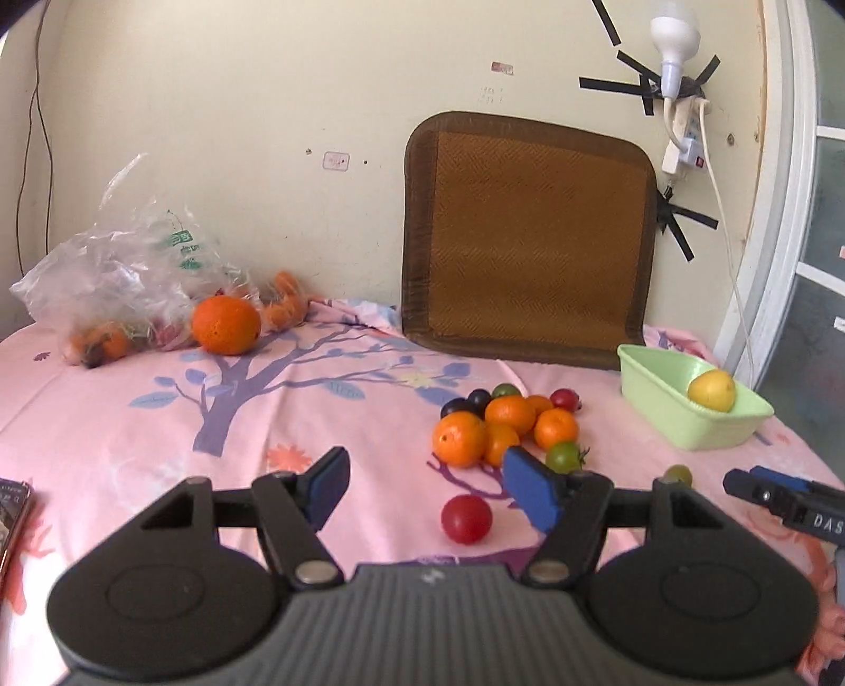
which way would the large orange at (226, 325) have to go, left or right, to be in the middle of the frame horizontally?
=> right
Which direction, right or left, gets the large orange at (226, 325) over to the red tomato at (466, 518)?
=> right
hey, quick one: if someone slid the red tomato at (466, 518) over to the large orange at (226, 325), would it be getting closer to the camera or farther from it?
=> farther
